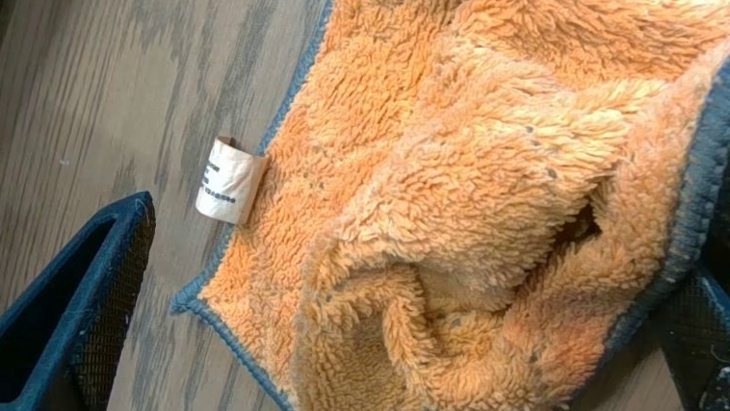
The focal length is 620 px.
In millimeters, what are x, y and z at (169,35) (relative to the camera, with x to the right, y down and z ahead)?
(-72, -63, 231)

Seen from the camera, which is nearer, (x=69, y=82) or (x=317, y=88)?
(x=317, y=88)

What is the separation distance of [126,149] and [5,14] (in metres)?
0.119

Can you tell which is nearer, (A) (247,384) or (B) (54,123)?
(A) (247,384)

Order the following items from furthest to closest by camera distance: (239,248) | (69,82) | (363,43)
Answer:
1. (69,82)
2. (239,248)
3. (363,43)

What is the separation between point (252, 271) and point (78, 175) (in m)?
0.118

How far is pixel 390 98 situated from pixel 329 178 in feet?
0.085

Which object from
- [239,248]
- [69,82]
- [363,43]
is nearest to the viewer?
[363,43]

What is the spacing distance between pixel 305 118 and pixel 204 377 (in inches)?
4.07

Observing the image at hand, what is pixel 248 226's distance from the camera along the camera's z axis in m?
0.193

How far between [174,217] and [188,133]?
0.103 feet

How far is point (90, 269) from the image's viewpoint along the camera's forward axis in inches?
4.07

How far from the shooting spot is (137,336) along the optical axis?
9.31 inches

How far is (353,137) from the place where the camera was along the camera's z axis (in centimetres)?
16.1

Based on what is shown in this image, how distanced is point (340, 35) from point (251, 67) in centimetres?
4.8

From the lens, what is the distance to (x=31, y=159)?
11.09 inches

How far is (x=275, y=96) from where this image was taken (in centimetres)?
20.1

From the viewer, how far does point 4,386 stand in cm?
8.2

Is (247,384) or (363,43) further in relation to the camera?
(247,384)

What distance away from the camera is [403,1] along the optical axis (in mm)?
153

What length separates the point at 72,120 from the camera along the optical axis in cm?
26.5

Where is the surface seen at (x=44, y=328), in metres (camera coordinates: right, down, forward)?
(-0.049, 0.019, 0.092)

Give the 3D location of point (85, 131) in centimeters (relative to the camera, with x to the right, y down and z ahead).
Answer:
(-11.9, -3.1, 26.0)
